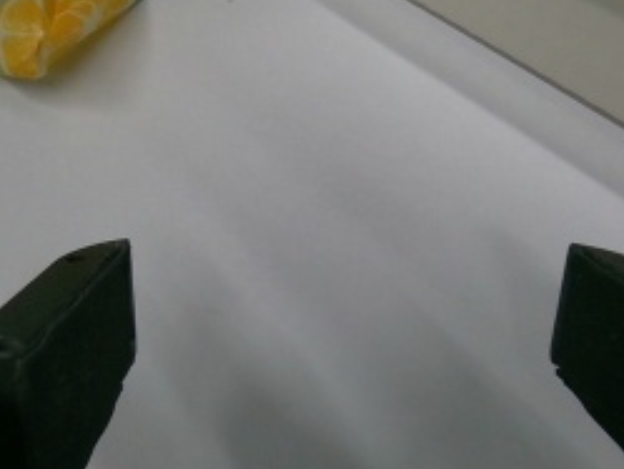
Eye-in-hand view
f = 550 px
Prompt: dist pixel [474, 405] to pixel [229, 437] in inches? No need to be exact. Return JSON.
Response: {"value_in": 2}

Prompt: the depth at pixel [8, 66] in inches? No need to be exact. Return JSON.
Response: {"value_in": 6}

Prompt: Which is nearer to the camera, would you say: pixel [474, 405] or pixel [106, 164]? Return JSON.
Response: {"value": "pixel [474, 405]"}

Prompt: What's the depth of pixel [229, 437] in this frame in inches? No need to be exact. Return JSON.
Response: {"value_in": 5}

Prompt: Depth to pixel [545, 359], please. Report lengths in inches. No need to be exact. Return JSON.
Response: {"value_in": 5}

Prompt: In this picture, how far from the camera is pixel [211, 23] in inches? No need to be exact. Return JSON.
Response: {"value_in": 7}

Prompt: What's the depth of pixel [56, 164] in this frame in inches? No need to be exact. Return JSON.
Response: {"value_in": 6}

